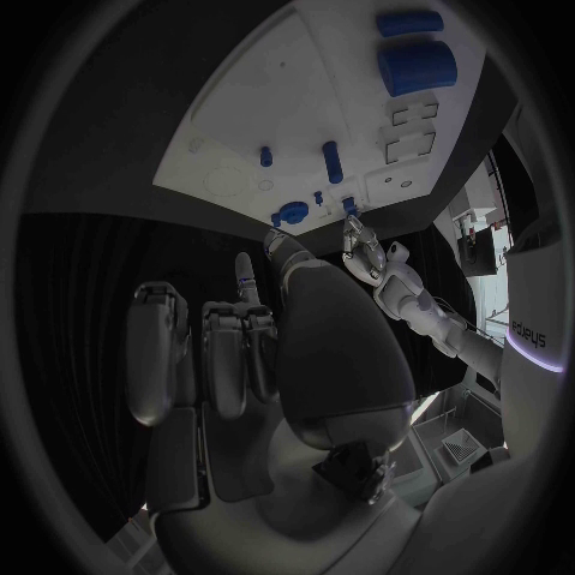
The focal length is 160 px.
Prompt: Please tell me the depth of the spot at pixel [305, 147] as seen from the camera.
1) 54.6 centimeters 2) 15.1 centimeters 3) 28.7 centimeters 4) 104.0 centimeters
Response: 2

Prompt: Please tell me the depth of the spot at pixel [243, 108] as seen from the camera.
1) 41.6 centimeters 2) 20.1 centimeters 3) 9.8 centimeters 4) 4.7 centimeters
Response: 3

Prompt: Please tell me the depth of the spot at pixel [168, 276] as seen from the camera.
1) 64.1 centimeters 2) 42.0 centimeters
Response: 1

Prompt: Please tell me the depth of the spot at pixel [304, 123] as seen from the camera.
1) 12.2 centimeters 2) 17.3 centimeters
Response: 1

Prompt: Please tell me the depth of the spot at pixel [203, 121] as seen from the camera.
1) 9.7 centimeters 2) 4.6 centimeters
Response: 1

